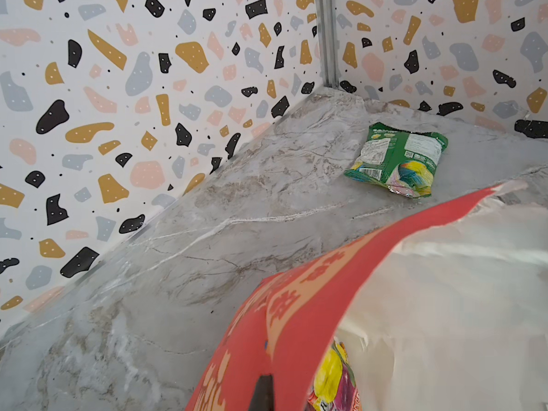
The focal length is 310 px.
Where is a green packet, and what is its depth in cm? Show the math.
Pixel: (396, 163)
Endpoints: (364, 145), (435, 169)
Size in the image = sqrt((435 - 364)^2 + (169 - 145)^2) = 75 px
Real size ≈ 11.9 cm
Distance = focal length * real size / size in the image = 310 * 11.9 / 75 = 49.2 cm
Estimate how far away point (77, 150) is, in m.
0.457
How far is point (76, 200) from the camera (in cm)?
48.5
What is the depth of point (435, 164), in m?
0.481
